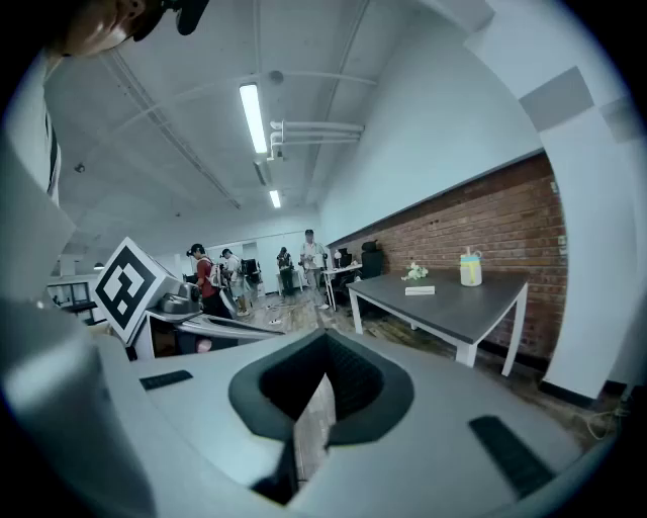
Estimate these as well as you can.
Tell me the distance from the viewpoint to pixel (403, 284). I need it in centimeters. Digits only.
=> 102.8
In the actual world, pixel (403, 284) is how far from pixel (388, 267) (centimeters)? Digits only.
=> 125.6
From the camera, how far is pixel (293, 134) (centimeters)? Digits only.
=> 170.6
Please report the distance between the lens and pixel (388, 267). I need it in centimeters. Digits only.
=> 222.0
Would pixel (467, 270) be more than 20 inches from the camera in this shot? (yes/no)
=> Yes.
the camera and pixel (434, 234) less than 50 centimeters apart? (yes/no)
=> No.
